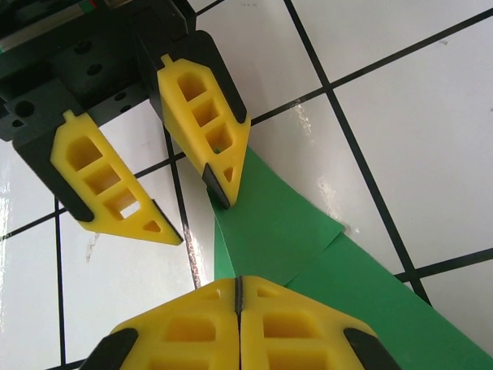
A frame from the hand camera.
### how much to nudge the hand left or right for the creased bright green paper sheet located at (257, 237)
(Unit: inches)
right: 0.4 inches

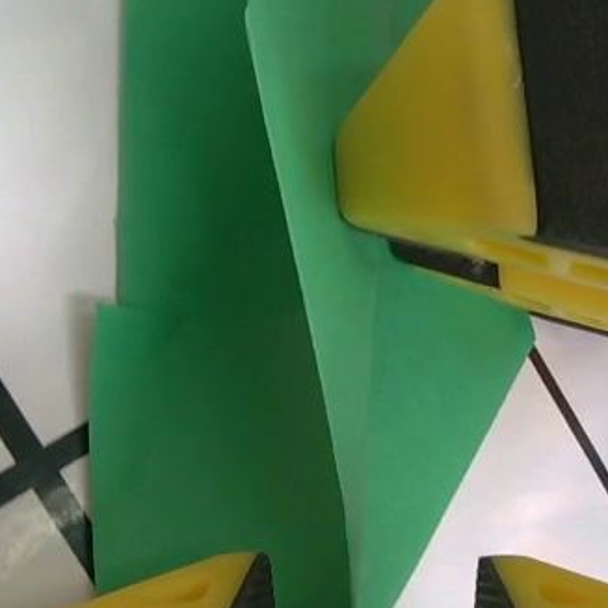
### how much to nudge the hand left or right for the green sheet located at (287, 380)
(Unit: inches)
left: 0.6 inches

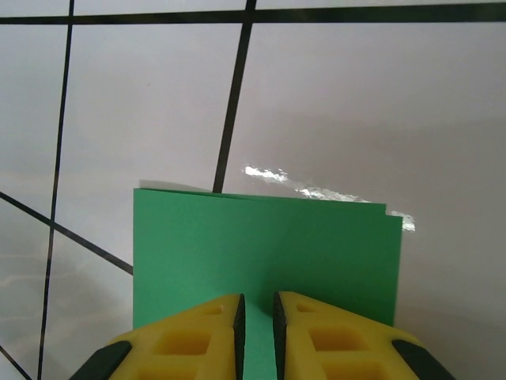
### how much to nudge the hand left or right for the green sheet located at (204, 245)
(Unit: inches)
left: 0.8 inches

